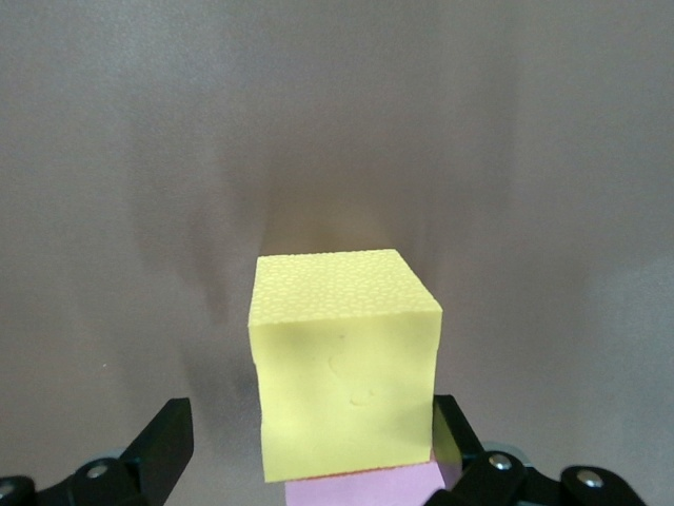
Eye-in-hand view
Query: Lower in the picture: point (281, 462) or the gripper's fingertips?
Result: point (281, 462)
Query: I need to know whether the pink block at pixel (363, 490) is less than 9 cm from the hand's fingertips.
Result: yep
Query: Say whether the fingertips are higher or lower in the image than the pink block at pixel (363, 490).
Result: higher
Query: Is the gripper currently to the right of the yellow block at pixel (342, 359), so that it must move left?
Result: nope
